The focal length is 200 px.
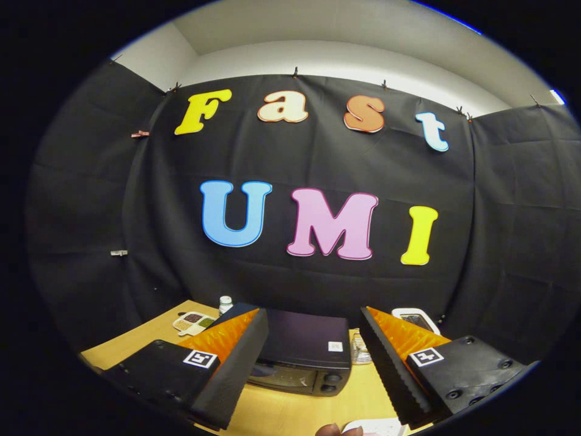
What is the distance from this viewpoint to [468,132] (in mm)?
731

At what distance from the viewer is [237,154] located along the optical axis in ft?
2.80

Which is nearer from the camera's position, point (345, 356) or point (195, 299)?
point (345, 356)

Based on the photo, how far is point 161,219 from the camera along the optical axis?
844 mm

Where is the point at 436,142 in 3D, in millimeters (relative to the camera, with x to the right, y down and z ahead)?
(741, -475, 771)

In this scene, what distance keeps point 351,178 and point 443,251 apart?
0.62 metres

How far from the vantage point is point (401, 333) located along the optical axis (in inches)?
3.33

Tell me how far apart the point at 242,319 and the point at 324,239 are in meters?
0.72

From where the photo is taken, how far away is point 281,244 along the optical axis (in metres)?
0.84

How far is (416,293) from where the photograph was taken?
30.41 inches

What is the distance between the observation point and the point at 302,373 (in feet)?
0.89

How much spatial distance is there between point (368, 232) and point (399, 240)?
15.5cm

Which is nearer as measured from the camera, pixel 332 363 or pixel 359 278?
pixel 332 363

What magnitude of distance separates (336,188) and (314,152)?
0.21 metres

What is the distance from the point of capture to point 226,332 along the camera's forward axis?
101mm

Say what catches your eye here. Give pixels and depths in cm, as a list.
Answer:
- square black-and-white marker [201,358]: 6.2 cm

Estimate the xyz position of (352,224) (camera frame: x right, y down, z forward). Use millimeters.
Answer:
(260, 28, 811)
